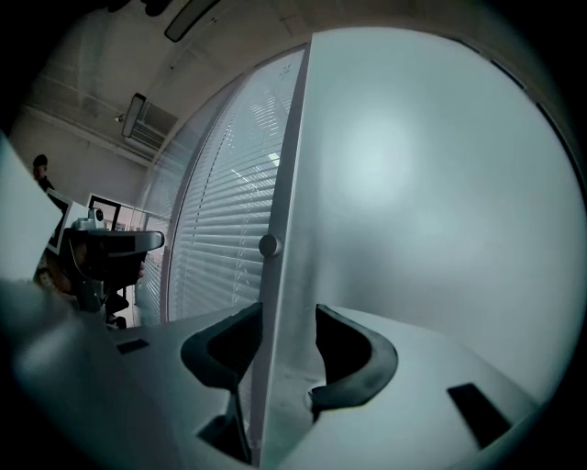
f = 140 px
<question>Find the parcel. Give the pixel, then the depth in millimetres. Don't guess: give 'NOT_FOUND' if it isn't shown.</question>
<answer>NOT_FOUND</answer>
